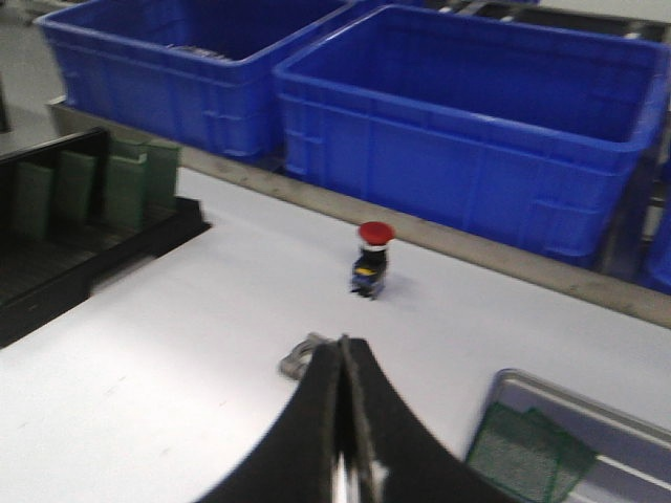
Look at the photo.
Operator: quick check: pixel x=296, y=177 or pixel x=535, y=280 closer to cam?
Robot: Pixel x=535, y=280 is closer to the camera.
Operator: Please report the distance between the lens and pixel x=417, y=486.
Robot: Looks like 6.4 centimeters.
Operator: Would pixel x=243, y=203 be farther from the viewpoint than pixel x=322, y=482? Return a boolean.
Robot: true
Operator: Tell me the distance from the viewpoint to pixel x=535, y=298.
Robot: It's about 57.4 centimeters away.
